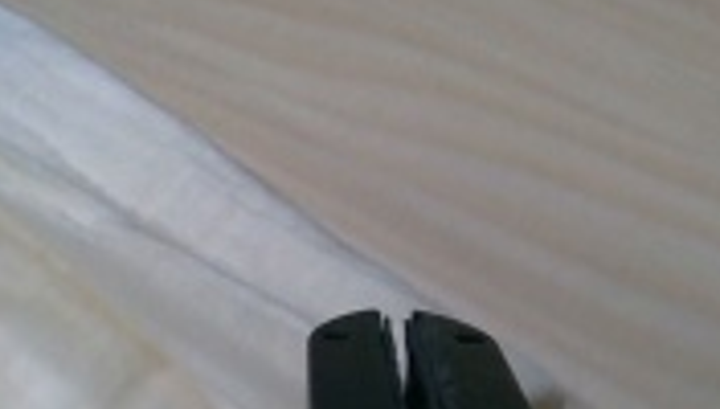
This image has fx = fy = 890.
Do you think the spot at pixel x=411, y=370 or the spot at pixel x=533, y=169 is closer to the camera?
the spot at pixel x=411, y=370
Is distance camera to the spot at pixel x=227, y=55 smaller than 300 millimetres? Yes or no?
yes
How far does the spot at pixel x=292, y=271 lie from the point of view of this shot?
about 162 millimetres
How far is it from the spot at pixel x=411, y=370 over to the spot at pixel x=533, y=169?
about 89 millimetres
Compute the depth of the spot at pixel x=173, y=55 in camera coordinates.
about 204 millimetres
What distance separates the spot at pixel x=296, y=2 from the camera?
about 212 millimetres
The spot at pixel x=644, y=38: less than 250 millimetres from camera? Yes or no?
yes
